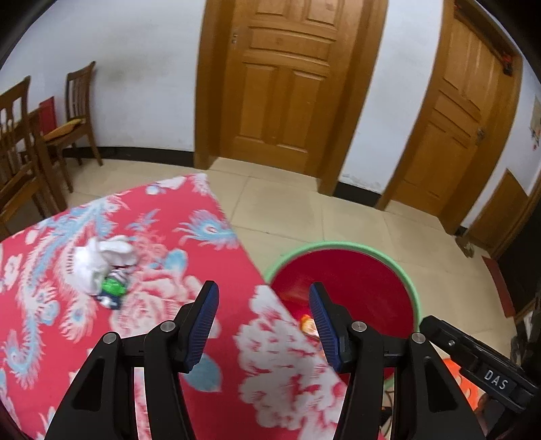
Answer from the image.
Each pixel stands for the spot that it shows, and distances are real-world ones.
Judging from the image, how far is the spot at pixel (402, 277) from the spot at pixel (255, 376)?
It's about 25.9 cm.
Judging from the image, how far is the spot at pixel (245, 241) from the spot at pixel (342, 158)?
It's about 77.8 cm.
Judging from the image, how far is the spot at pixel (304, 200) from the spot at pixel (222, 333)?
It's about 119.2 cm.
Give me the range from the camera to the spot at pixel (342, 158).
It's roughly 118.0 cm from the lens.
Estimate the distance between the camera and the spot at pixel (304, 200).
That's 129.8 cm.
